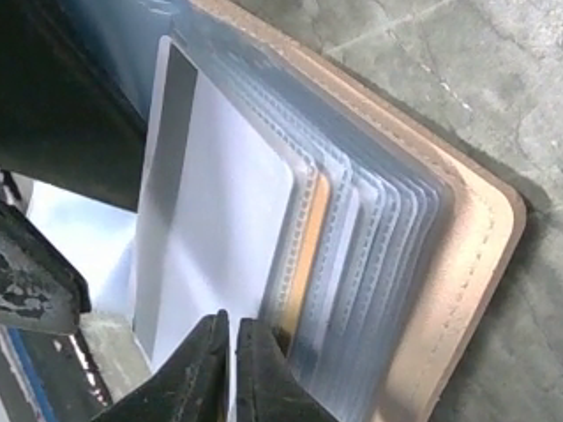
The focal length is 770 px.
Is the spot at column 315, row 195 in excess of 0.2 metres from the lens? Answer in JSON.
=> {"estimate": false}
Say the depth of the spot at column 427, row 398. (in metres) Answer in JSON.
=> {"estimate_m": 0.14}
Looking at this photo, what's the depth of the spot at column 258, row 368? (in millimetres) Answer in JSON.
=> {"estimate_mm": 111}
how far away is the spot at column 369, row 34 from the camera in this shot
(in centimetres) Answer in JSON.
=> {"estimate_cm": 14}
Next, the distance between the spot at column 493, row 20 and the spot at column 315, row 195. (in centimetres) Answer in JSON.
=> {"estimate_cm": 4}
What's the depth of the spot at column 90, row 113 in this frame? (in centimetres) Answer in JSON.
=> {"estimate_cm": 18}
